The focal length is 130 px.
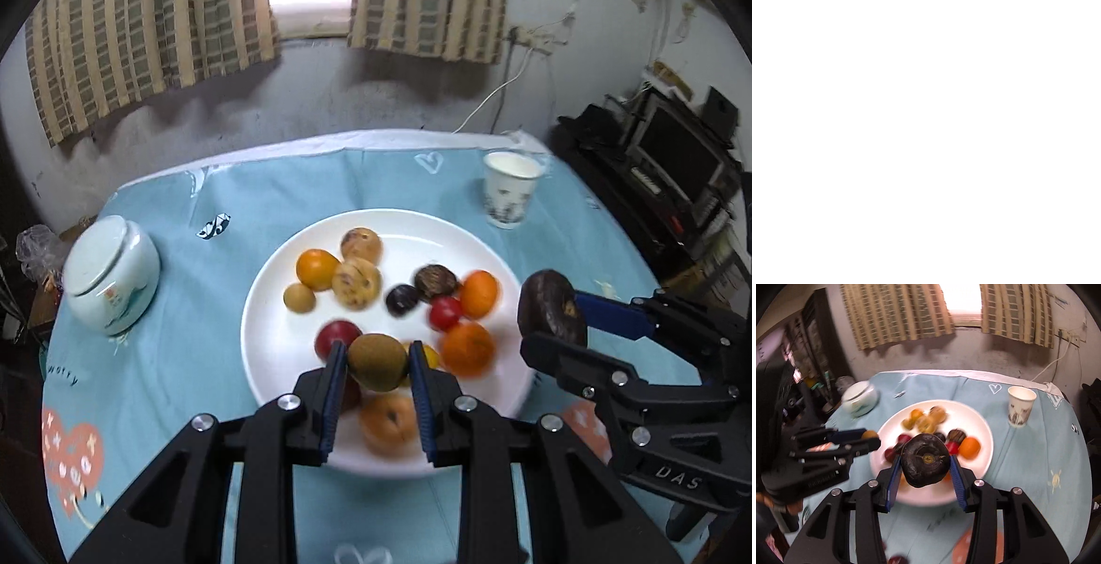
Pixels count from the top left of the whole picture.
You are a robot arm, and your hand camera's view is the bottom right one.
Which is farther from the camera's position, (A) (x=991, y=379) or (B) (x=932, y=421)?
(A) (x=991, y=379)

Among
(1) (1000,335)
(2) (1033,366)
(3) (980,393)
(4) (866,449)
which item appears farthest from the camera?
(2) (1033,366)

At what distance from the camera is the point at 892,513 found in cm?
19.9

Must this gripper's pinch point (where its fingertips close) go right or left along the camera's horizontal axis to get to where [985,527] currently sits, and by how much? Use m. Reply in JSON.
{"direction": "right", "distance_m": 0.025}

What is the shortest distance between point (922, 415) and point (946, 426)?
61 mm

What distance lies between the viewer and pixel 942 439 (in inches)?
10.36

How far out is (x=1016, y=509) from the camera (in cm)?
4.7

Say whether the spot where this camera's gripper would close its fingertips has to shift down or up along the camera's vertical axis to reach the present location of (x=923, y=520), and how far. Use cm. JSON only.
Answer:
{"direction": "down", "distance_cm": 12.7}

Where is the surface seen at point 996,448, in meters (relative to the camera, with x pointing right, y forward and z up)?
(0.144, 0.246, -0.050)

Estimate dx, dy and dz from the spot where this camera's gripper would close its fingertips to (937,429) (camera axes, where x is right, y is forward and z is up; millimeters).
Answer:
(25, 178, 26)

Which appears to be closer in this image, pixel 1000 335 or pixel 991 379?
pixel 991 379

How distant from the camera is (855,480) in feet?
0.841

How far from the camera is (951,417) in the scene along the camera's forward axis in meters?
0.317

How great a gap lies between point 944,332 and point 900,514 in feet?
3.021

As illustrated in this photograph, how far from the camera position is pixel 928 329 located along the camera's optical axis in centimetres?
67.9

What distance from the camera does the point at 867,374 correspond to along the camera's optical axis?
4.283 ft

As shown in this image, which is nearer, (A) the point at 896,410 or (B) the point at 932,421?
(B) the point at 932,421

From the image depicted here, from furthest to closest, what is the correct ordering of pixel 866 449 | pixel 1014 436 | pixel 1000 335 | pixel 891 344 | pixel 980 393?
pixel 891 344 > pixel 1000 335 > pixel 980 393 > pixel 1014 436 > pixel 866 449

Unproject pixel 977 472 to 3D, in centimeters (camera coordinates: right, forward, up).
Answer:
(8.7, 20.6, -8.2)

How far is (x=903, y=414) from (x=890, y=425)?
44 millimetres

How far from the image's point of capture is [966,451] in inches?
8.70

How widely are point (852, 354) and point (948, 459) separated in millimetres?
1582

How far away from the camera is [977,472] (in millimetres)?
203

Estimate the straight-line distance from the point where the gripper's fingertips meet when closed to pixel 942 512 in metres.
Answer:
0.131

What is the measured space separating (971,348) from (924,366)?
16.25 inches

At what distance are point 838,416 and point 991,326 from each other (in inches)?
34.60

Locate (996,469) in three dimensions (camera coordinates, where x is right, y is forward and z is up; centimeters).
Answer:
(13.2, 21.8, -8.5)
